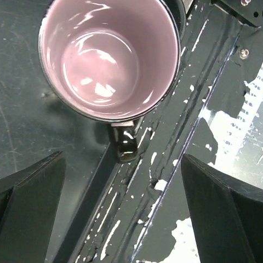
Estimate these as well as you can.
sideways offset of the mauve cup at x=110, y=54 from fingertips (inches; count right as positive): -0.5
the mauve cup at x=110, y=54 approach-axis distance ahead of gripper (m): 0.095
